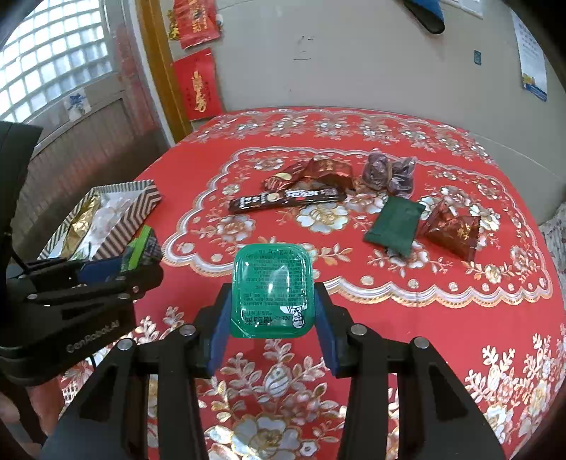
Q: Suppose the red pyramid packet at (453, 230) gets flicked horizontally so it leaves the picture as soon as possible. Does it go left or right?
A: Right
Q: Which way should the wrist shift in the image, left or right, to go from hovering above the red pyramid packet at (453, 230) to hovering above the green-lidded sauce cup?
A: Left
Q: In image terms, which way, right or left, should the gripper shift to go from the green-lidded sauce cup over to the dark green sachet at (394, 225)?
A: Right
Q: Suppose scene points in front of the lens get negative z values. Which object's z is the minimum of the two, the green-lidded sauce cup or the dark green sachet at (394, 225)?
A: The dark green sachet
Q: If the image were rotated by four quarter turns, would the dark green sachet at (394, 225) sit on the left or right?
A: Right
